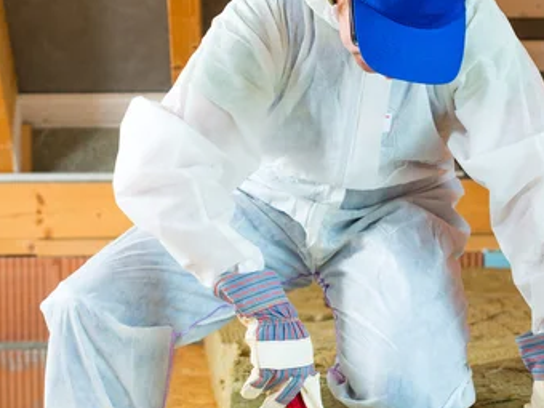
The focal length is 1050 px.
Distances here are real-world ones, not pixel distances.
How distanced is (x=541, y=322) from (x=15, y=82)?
234 centimetres

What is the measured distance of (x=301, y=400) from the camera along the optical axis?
1.85m

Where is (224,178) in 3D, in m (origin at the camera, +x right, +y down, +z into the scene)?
(-0.09, -0.05, 1.92)

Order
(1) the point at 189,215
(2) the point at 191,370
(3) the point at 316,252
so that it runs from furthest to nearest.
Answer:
(2) the point at 191,370 → (3) the point at 316,252 → (1) the point at 189,215

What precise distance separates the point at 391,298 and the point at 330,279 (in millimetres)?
159

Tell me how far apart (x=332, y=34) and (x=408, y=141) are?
26 centimetres

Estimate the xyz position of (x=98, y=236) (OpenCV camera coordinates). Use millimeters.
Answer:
(-584, 107, 3567)

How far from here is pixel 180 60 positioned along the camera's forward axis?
3426 mm

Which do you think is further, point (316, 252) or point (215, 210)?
point (316, 252)

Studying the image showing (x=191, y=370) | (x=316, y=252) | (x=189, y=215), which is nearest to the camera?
(x=189, y=215)

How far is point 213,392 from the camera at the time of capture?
316 centimetres

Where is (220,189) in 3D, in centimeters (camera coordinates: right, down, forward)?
(-9, -3, 182)

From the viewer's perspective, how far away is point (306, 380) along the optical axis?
1.80 meters

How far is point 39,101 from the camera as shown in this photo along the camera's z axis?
12.3ft

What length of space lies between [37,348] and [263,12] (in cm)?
212

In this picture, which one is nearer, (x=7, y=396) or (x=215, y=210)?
(x=215, y=210)

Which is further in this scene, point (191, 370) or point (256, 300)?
point (191, 370)

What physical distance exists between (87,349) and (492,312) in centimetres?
157

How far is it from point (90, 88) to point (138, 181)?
2.00 m

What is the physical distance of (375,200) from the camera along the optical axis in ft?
7.03

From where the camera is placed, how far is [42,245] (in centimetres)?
359

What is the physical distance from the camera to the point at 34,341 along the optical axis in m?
3.68

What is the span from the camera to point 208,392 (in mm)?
3178
